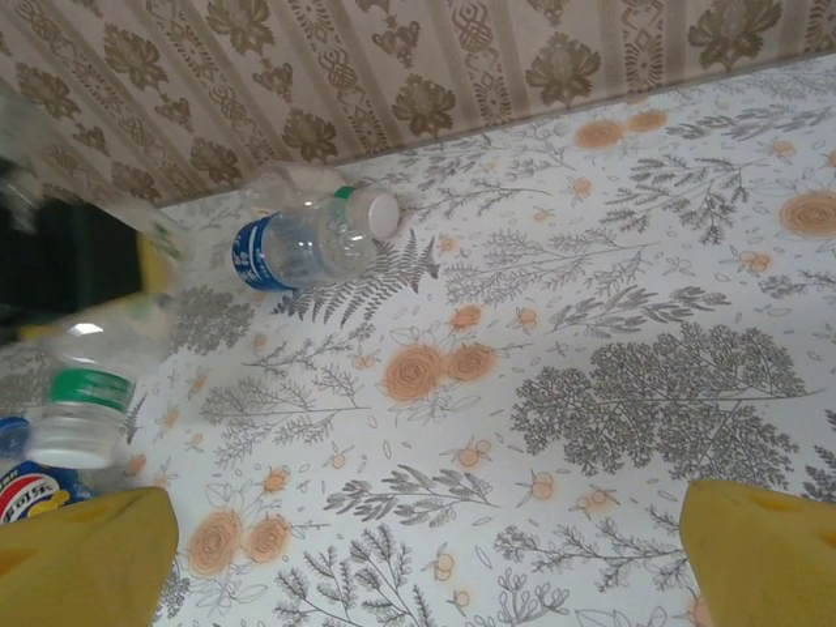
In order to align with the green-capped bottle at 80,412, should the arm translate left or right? left
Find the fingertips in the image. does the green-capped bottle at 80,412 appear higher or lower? higher
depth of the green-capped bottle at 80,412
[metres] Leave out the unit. 0.276
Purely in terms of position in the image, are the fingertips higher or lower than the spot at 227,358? lower
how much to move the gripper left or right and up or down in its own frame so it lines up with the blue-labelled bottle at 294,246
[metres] left by 0.096 and down by 0.047
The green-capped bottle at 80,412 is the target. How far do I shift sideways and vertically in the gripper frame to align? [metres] left by 0.186 and down by 0.094
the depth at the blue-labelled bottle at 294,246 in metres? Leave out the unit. 0.390
